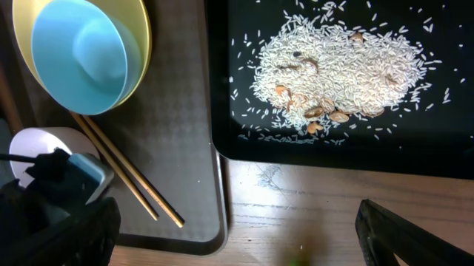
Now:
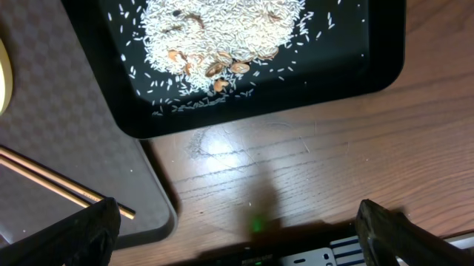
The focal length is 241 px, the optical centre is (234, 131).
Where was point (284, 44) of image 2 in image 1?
[391, 106]
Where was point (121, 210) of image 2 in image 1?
[172, 215]
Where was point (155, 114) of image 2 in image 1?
[241, 136]
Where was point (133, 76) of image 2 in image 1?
[234, 98]
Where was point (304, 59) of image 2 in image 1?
[406, 125]
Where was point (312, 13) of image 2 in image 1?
[429, 85]
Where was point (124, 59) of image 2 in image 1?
[231, 81]
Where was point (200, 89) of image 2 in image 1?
[292, 126]
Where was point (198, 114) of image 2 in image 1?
[281, 148]
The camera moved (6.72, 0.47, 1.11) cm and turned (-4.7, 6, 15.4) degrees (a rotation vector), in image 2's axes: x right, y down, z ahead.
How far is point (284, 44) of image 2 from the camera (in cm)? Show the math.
Same point in image 1: (391, 106)
Lens distortion: small
With the camera's turn undone = (391, 106) rotated by (4.7, -6, -15.4) degrees = (346, 52)
Disparity in x = 346 - 284 = 62 px
Pixels from centre = 346 - 234 = 112 px
Depth = (focal length × move right - pixels from centre × move ahead) / disparity = (241 × 6.72 - 112 × 1.11) / 62 = (1619.52 - 124.32) / 62 = 1495.2 / 62 = 24.1 cm
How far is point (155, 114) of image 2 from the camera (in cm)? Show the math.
Same point in image 1: (241, 136)
Lens distortion: small
With the camera's turn undone = (241, 136) rotated by (4.7, -6, -15.4) degrees = (214, 118)
Disparity in x = 214 - 155 = 59 px
Pixels from centre = 214 - 234 = -20 px
Depth = (focal length × move right - pixels from centre × move ahead) / disparity = (241 × 6.72 - (-20) × 1.11) / 59 = (1619.52 - (-22.2)) / 59 = 1641.72 / 59 = 27.8 cm
